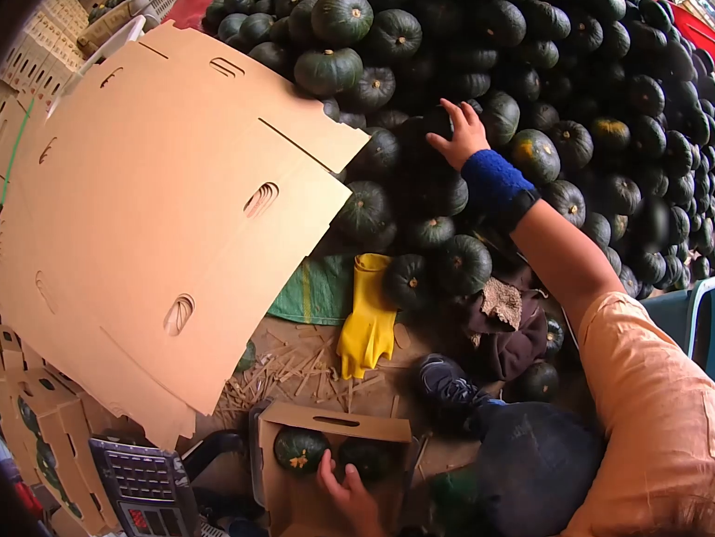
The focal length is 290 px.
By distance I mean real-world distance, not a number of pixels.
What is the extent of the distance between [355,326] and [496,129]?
16.98 inches

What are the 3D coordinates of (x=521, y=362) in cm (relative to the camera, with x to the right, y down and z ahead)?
(30.8, 18.3, 45.7)

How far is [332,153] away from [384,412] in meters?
0.494

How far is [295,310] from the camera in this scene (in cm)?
57.6

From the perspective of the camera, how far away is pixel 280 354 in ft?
1.873

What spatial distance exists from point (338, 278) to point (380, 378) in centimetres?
22.0

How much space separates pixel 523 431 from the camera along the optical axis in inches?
7.29

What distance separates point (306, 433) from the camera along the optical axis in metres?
0.414

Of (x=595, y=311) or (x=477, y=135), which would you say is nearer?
(x=595, y=311)

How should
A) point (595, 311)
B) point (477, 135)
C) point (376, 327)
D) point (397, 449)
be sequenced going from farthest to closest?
1. point (376, 327)
2. point (397, 449)
3. point (477, 135)
4. point (595, 311)

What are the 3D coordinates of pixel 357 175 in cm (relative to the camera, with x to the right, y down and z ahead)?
(-0.1, -15.6, 46.5)

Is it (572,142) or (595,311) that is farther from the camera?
(572,142)

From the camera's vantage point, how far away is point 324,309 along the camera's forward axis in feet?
1.872

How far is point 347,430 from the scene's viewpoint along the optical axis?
39.9cm

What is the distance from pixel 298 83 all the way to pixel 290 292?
39.6 centimetres

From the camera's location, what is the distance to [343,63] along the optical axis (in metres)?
0.320

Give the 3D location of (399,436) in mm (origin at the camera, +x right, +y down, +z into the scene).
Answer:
(59, 264, 388)

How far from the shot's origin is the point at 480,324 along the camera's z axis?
1.519 feet

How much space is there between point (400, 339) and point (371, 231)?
0.232 meters

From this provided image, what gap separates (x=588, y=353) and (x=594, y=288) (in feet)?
0.232

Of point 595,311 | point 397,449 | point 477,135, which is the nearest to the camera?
point 595,311

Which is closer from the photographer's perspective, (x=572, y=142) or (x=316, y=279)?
(x=572, y=142)

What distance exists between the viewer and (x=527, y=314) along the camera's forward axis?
454 mm
